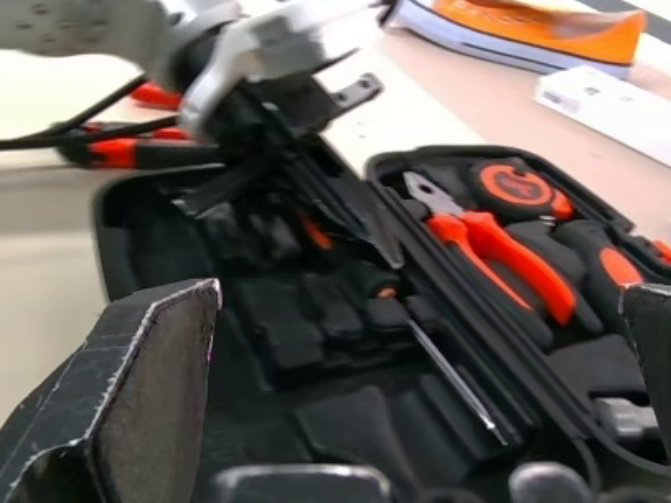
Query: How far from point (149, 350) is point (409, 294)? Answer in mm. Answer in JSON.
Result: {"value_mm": 238}
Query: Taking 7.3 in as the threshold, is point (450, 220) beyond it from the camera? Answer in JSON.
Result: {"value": true}
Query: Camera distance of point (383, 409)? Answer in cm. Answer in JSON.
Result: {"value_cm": 24.2}
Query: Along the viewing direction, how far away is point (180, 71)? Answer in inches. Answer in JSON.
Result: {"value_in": 12.2}
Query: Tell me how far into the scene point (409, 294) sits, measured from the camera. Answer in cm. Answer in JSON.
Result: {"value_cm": 30.3}
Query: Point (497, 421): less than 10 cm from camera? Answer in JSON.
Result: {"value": false}
